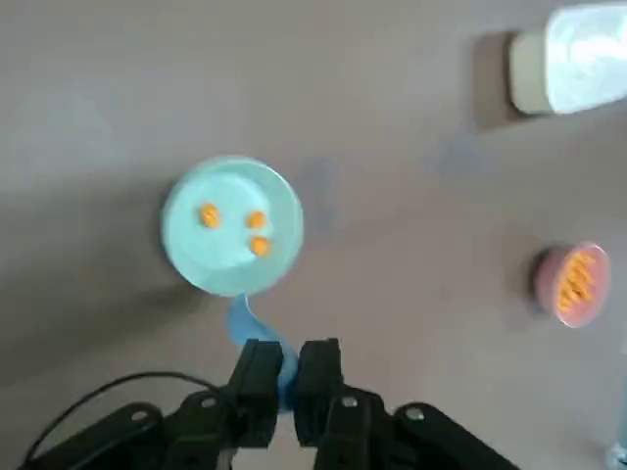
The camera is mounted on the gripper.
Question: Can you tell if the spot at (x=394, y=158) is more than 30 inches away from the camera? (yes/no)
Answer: No.

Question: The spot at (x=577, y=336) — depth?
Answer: 29 inches.

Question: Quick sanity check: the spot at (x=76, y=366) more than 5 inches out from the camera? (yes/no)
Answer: Yes.

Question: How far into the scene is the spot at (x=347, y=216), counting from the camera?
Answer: 17 inches.

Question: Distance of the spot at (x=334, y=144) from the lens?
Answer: 16 inches.

